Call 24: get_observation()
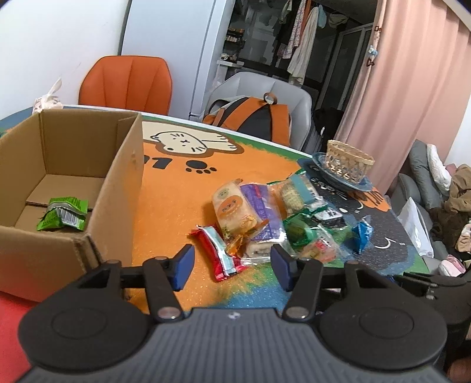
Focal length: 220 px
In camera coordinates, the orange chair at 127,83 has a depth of 35 inches.
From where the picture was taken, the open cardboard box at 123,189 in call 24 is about 6 inches away.
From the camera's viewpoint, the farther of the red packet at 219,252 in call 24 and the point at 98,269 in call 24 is the red packet at 219,252 in call 24.
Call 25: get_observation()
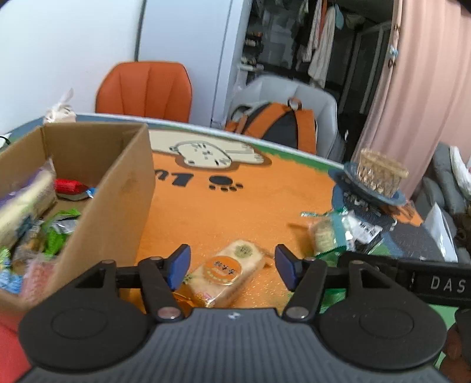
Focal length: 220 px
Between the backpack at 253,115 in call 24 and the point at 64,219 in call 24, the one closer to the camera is the point at 64,219 in call 24.
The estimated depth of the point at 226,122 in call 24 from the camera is 32 inches.
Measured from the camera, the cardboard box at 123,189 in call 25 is 6 inches away.
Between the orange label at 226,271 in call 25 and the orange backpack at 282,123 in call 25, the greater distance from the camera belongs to the orange backpack.
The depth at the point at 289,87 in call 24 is 35 inches.
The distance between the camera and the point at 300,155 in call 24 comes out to 22 inches.
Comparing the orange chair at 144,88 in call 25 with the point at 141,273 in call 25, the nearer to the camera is the point at 141,273 in call 25.
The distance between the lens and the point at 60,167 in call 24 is 9 inches.
